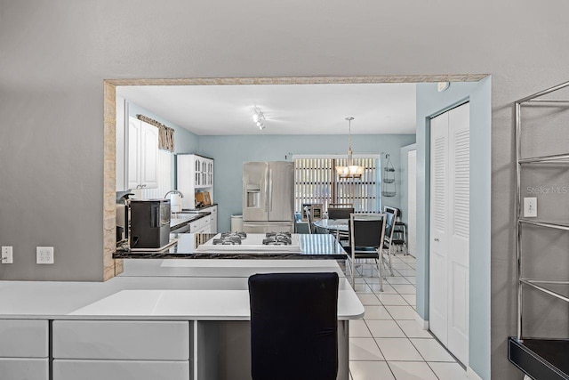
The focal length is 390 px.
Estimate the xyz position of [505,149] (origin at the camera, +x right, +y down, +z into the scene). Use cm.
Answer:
(123, -22, 216)

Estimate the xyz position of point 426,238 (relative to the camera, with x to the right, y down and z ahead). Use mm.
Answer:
(1299, 448, 3551)

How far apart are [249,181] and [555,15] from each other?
5118 mm

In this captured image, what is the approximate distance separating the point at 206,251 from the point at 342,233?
3.87 m

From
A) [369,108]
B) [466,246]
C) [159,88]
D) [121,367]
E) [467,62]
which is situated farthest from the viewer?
[369,108]

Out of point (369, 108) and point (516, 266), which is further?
point (369, 108)

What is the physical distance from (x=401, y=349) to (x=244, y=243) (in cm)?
165

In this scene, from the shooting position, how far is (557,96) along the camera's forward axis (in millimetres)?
2152

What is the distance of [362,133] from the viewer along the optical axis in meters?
8.30

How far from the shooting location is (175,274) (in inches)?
97.7

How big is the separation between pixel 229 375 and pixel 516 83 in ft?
7.77

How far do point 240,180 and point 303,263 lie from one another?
6127mm

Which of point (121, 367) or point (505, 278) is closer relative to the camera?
point (121, 367)

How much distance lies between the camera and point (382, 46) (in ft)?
7.11

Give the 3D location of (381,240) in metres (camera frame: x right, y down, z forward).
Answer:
(1.28, 0.67, 5.11)

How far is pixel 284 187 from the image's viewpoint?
6707 mm

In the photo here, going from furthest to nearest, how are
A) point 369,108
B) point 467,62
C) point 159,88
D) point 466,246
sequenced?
1. point 369,108
2. point 159,88
3. point 466,246
4. point 467,62

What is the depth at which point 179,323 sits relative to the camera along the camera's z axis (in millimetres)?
1751

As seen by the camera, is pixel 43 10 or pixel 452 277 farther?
pixel 452 277

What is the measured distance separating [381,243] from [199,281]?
3256mm

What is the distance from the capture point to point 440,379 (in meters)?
2.71

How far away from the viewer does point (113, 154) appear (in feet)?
7.68

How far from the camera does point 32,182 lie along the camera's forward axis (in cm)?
228
